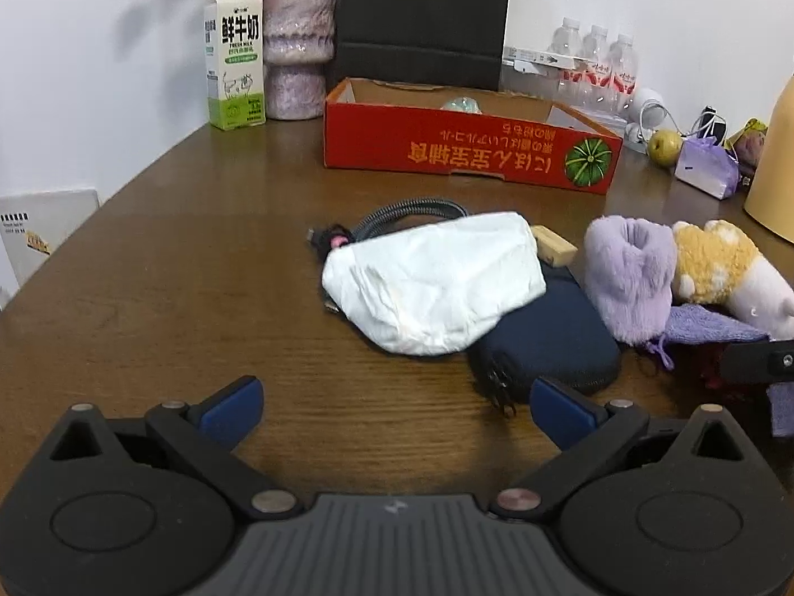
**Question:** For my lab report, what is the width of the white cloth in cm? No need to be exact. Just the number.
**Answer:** 10

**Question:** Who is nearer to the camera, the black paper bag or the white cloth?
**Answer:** white cloth

